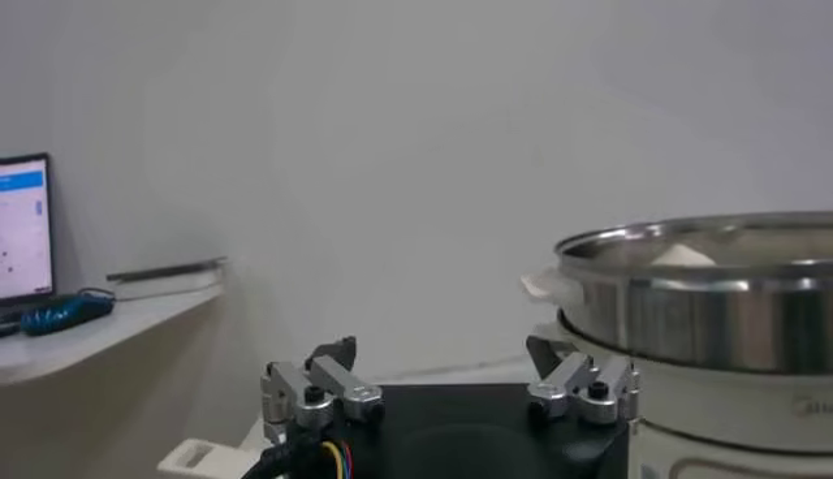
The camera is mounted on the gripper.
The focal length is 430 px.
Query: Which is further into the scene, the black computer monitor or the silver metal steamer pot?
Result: The black computer monitor
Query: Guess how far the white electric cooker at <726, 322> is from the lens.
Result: 0.28 meters
